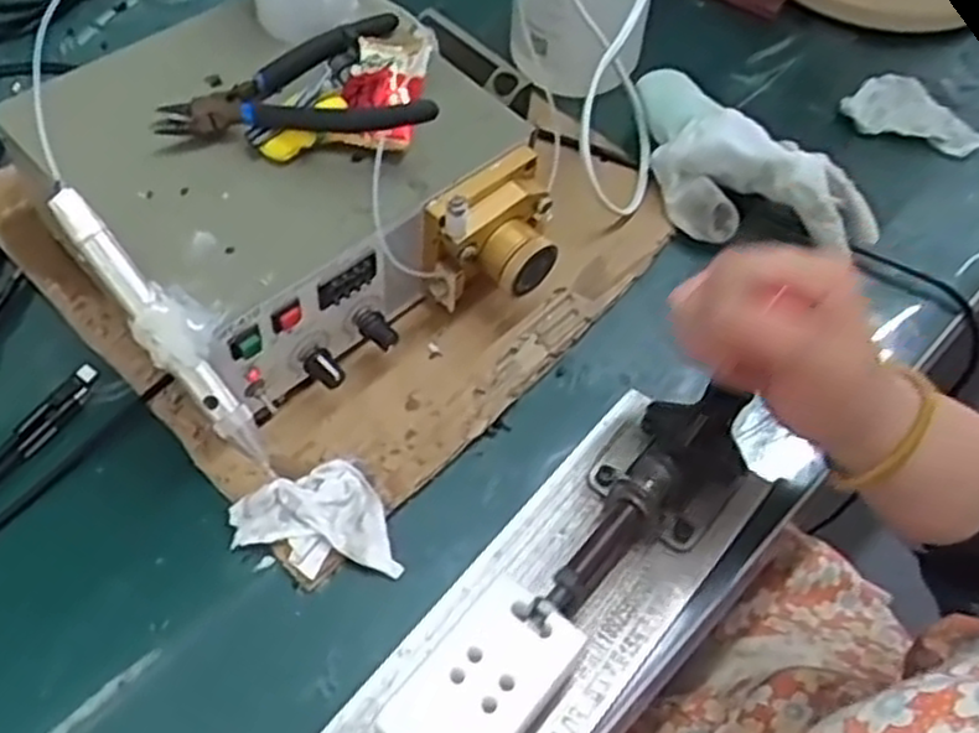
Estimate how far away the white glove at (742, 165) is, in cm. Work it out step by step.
Edges: (639, 95), (879, 231)
Actual span parallel to the image plane ≈ 15.0 cm
Span in the image = √((879 - 639)² + (231 - 95)²) = 276 px
Focal length ≈ 910 px
Distance from the camera = focal length × actual span / span in the image = 910 × 15.0 / 276 = 49.5 cm
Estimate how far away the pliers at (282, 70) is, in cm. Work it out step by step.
Edges: (156, 132), (438, 110)
Actual span parallel to the image plane ≈ 12.5 cm
Span in the image = √((438 - 156)² + (132 - 110)²) = 283 px
Distance from the camera = focal length × actual span / span in the image = 910 × 12.5 / 283 = 40.2 cm
